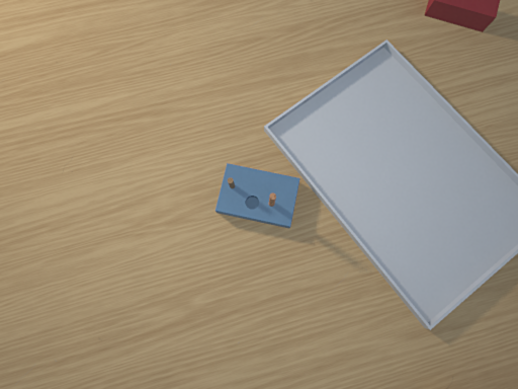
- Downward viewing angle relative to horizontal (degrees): 77 degrees
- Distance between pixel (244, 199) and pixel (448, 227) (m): 0.229 m
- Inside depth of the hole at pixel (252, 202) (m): 0.006 m
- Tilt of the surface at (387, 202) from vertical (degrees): 90 degrees
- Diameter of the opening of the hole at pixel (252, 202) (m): 0.015 m
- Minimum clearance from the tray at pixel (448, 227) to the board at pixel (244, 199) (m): 0.006 m
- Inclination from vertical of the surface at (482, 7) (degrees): 89 degrees
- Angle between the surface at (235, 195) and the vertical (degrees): 90 degrees
